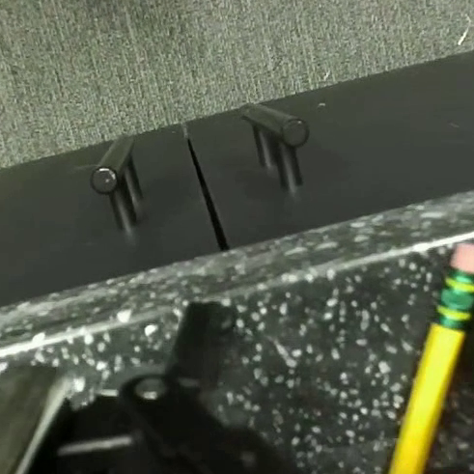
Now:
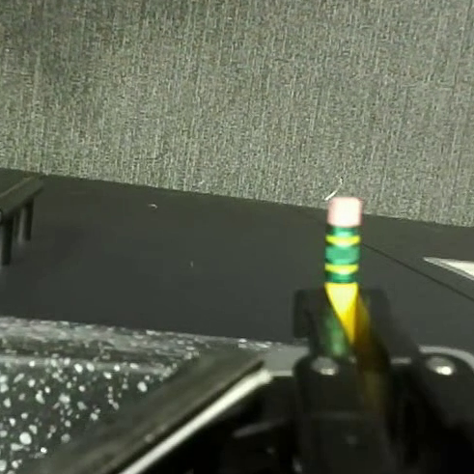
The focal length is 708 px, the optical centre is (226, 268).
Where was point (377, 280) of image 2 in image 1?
out of view
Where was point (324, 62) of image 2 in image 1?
out of view
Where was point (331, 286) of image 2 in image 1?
moved
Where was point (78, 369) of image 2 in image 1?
out of view
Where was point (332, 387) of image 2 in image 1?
on the gripper
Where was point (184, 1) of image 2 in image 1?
out of view
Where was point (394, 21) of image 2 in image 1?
out of view
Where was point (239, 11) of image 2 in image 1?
out of view
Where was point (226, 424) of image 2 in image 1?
on the gripper
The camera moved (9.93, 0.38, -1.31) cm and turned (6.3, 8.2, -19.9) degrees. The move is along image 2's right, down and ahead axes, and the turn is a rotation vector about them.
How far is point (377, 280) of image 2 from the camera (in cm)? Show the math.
Match in image 1: out of view, so can't triangulate
Depth by eye ≈ 46.3 cm
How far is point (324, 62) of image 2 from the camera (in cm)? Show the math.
Match in image 1: out of view, so can't triangulate
Depth by eye ≈ 105.6 cm
